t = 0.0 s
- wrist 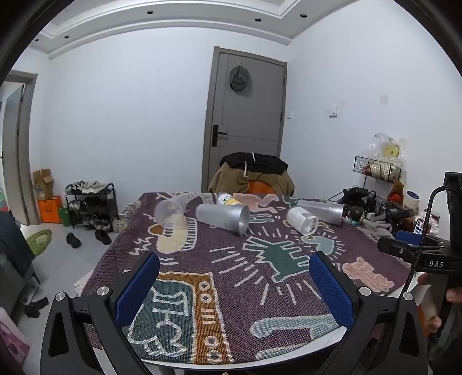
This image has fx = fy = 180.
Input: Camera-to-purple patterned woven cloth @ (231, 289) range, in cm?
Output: About 29.0 centimeters
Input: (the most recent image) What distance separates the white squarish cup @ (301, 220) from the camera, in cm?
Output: About 49.9 centimeters
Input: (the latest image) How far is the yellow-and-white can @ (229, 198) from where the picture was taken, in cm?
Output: About 60.1 centimeters
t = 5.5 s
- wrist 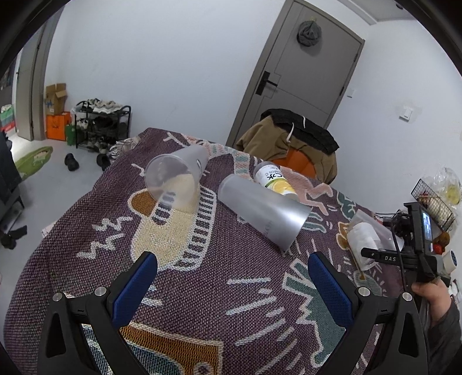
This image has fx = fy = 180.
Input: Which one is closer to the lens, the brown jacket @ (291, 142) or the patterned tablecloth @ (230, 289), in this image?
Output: The patterned tablecloth
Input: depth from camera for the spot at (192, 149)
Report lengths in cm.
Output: About 31.3 centimeters
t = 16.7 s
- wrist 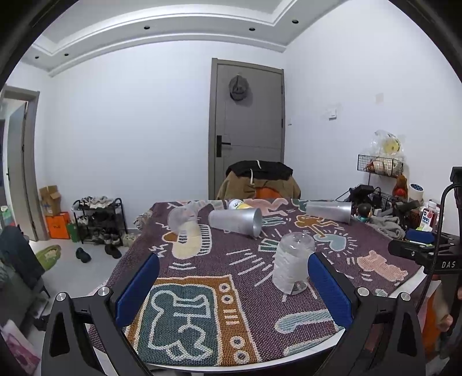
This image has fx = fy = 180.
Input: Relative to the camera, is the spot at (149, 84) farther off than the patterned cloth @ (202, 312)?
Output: Yep
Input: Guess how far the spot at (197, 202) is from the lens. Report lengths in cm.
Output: About 67.7 centimeters
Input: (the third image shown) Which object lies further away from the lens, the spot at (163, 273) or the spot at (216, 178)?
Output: The spot at (216, 178)
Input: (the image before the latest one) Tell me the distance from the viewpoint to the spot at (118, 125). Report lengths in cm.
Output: About 136.9 centimeters
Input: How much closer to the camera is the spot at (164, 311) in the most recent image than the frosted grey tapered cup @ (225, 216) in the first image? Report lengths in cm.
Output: 25.6 centimeters
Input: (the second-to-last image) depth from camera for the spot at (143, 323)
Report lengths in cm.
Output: About 12.7 centimeters
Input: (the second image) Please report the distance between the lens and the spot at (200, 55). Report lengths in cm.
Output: About 123.9 centimeters
